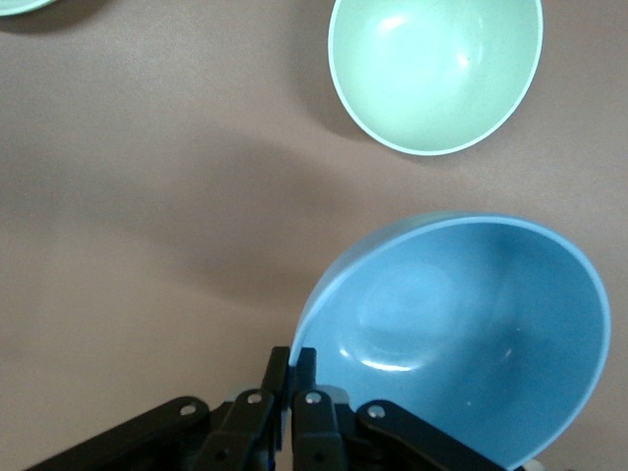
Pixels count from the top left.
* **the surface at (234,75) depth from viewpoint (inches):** 11.3
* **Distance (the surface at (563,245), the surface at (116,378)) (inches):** 14.8
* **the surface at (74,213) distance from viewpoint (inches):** 12.2
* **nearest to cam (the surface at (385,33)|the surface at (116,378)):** surface at (385,33)
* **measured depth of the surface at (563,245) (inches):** 5.6
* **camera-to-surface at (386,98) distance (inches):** 11.1
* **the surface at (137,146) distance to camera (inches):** 11.7
